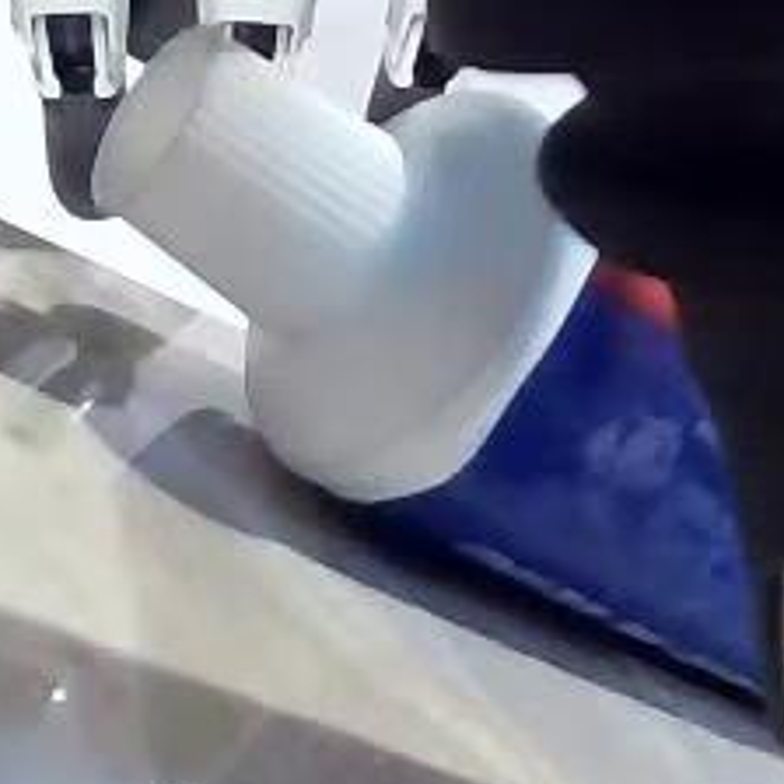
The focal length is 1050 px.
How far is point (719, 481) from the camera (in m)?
0.116
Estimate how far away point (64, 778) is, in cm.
6.6
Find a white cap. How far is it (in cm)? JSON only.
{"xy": [236, 166], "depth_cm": 10.6}
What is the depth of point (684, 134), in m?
0.048
